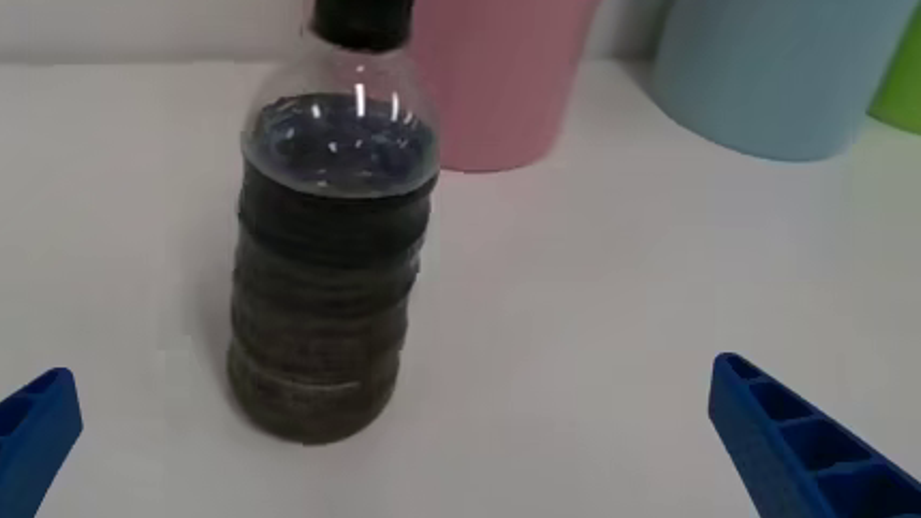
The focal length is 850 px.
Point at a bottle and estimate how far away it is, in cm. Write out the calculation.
Position in the image: (340, 166)
Opposite edges: (241, 191), (428, 203)
Span in the image = sqrt((428 - 241)^2 + (203 - 191)^2) = 187 px
Actual span: about 6.3 cm
Distance = focal length * actual span / span in the image = 850 * 6.3 / 187 = 28.6 cm
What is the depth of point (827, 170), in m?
0.586
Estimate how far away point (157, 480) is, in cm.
30.1
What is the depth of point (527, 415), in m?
0.350
